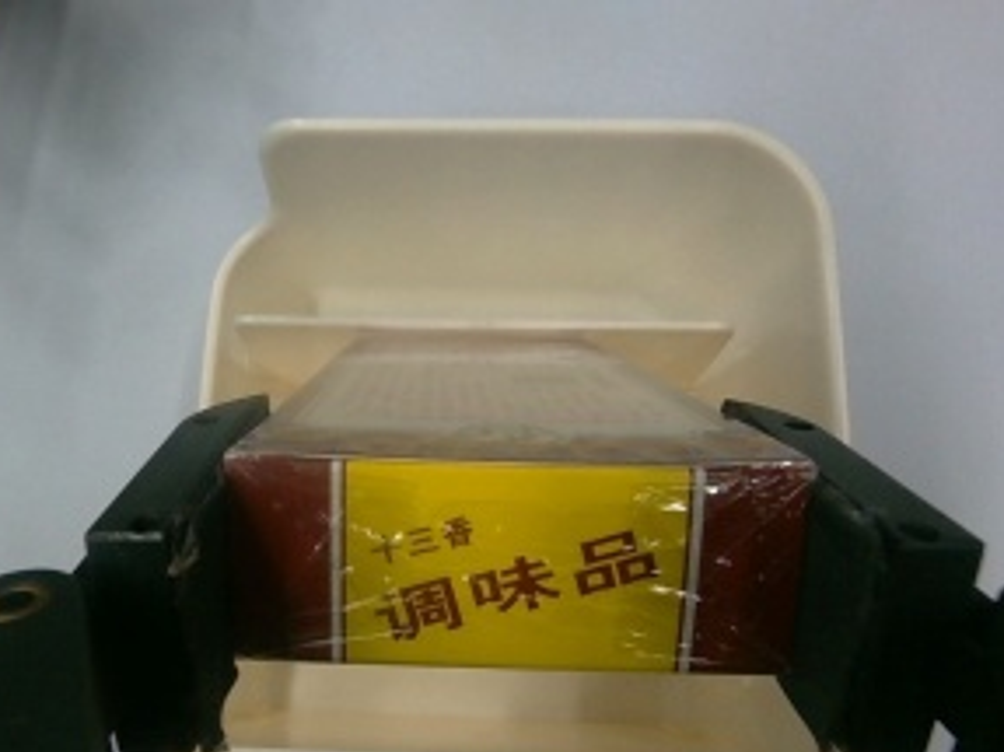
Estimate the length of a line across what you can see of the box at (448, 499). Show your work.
Real size ≈ 5.4 cm
Edges: (231, 492), (801, 512)
Size in pixels = √((801 − 231)² + (512 − 492)²) = 570 px
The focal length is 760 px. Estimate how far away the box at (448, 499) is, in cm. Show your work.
Depth = focal length × real size ÷ size in pixels = 760 × 5.4 ÷ 570 = 7.2 cm
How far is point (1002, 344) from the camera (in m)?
0.246
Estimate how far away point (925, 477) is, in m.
0.240
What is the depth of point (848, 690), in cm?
6.9
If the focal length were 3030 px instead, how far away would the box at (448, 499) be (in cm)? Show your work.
Depth = focal length × real size ÷ size in pixels = 3030 × 5.4 ÷ 570 = 28.7 cm
